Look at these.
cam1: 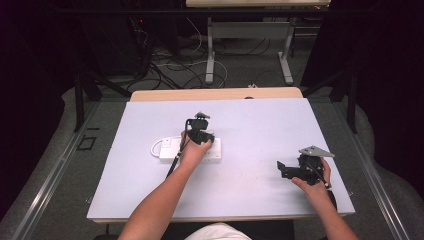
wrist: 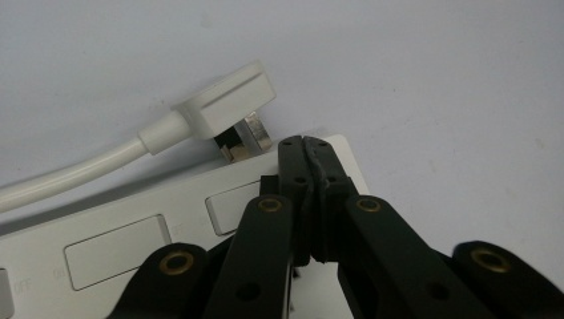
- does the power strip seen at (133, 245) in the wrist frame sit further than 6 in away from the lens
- No.
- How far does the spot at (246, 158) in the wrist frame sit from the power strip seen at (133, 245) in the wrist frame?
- Roughly 1.9 in.
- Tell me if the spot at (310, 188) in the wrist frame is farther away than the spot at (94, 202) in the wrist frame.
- No.
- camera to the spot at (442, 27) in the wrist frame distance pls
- Roughly 7.4 in.
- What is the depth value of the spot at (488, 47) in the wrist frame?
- Roughly 7.8 in.
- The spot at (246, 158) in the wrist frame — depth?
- Roughly 4.4 in.
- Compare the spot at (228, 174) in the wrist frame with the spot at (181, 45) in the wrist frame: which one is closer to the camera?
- The spot at (228, 174) in the wrist frame.
